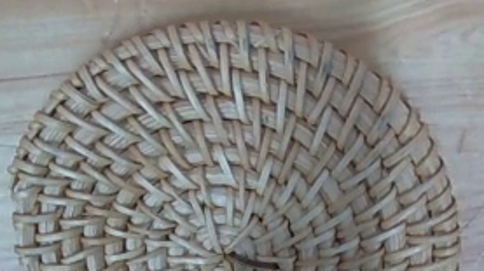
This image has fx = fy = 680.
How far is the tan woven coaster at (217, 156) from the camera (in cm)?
14.4
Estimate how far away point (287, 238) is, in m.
0.14
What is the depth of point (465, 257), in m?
0.15
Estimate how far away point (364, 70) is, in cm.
13.3
